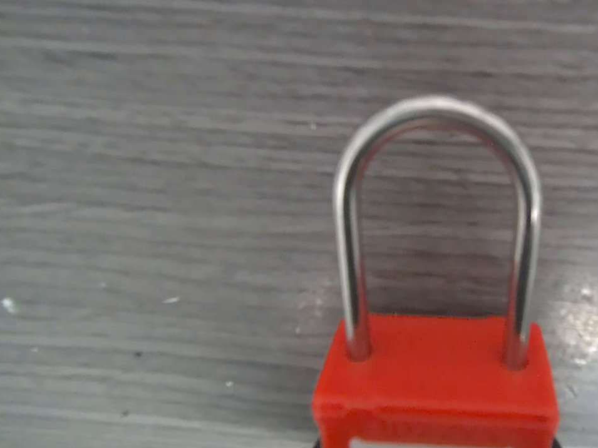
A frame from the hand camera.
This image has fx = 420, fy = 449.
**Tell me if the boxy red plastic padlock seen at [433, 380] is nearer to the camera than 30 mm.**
nope

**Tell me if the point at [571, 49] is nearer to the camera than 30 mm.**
nope

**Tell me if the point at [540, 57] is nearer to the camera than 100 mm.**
yep

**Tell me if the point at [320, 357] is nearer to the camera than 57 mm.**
nope

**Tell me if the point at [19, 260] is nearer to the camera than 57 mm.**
nope

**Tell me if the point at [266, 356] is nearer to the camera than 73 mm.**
nope

